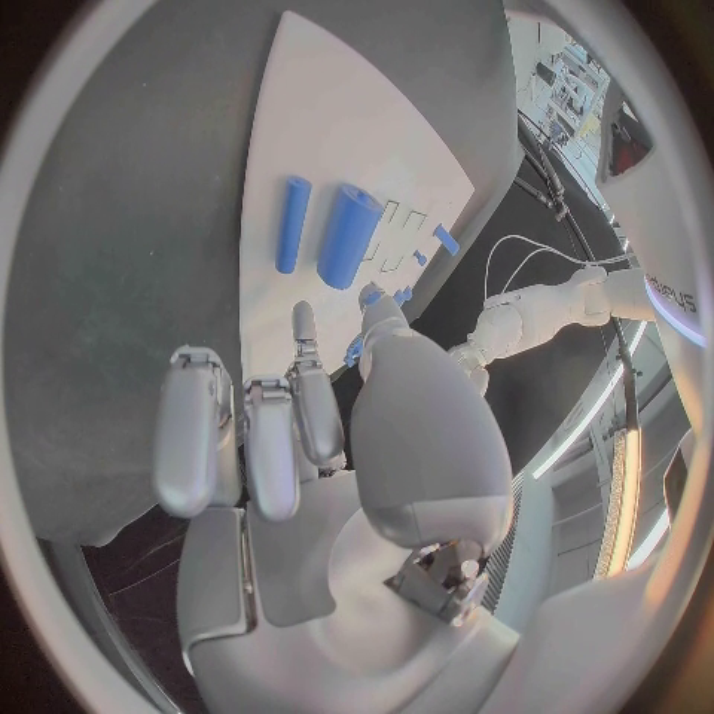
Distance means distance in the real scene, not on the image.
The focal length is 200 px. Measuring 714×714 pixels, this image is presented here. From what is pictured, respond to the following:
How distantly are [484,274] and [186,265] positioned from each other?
2.839 feet

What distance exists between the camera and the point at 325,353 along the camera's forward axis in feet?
1.07

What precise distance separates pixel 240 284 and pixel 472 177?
1.194 ft

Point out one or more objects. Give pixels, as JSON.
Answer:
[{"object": "board", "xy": [357, 121]}]

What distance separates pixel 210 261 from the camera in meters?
0.10

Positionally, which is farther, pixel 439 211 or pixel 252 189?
pixel 439 211

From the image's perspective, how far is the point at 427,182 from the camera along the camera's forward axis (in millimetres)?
183

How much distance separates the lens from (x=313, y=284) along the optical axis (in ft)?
0.60

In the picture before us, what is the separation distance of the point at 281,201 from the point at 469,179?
0.31 metres

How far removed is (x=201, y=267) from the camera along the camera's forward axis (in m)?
0.10

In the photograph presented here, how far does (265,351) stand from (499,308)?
1.523 feet

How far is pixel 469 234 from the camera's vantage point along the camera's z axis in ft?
1.58

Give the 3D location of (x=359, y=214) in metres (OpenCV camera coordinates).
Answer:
(0.006, -0.072, 0.115)

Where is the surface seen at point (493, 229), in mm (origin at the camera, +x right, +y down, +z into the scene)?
(526, -373, 573)

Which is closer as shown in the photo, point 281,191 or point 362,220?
point 281,191

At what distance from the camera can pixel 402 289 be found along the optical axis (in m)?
0.36

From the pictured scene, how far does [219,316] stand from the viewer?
13.1cm
